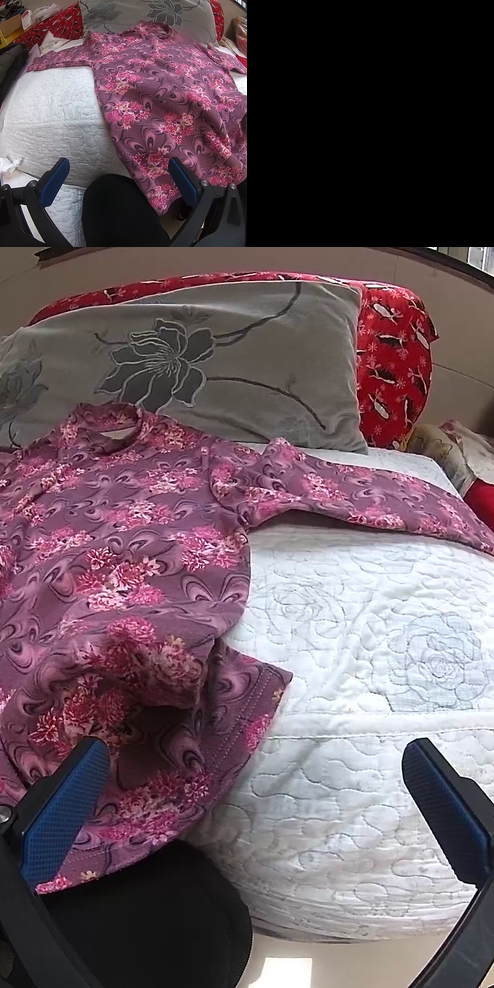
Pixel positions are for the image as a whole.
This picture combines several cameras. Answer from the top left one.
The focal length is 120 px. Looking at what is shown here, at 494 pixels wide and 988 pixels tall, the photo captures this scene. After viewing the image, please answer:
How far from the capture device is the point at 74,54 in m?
0.328

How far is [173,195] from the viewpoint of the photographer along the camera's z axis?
165 millimetres

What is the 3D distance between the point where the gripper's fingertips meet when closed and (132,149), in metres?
0.060

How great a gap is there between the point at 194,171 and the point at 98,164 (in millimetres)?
172

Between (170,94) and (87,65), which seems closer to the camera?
(170,94)

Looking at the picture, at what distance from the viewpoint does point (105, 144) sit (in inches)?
7.78

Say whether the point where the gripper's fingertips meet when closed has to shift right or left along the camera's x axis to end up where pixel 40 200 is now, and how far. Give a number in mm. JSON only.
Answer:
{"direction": "left", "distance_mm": 49}

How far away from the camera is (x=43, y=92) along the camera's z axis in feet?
0.817

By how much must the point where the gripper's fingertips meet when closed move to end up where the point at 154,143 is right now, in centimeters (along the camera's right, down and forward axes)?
(5.4, -0.3, 4.9)

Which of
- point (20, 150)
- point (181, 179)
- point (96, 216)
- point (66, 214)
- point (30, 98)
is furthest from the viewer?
point (30, 98)

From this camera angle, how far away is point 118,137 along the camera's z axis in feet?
0.598

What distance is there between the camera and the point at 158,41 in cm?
31.3

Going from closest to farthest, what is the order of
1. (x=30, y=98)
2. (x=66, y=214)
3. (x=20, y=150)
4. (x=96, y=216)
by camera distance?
(x=96, y=216) < (x=66, y=214) < (x=20, y=150) < (x=30, y=98)

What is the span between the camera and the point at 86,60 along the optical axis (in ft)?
0.886

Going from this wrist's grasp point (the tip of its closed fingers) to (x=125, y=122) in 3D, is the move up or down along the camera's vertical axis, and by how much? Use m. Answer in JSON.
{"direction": "up", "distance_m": 0.037}

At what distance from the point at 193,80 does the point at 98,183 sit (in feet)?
0.838

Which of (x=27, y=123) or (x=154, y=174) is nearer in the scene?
(x=154, y=174)

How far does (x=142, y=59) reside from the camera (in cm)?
24.9

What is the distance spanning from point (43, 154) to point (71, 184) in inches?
3.57

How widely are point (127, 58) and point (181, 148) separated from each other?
22.7cm

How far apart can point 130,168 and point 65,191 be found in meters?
0.154

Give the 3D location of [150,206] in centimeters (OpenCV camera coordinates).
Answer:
(4.9, 14.4, 16.3)

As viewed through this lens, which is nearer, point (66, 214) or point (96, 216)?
point (96, 216)

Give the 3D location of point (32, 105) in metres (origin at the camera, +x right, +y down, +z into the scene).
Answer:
(-0.239, -0.049, 0.236)

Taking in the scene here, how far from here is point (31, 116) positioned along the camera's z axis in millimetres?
223

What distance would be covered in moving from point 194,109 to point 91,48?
1.099 feet

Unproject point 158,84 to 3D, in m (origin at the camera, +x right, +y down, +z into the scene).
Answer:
(0.060, -0.066, 0.187)
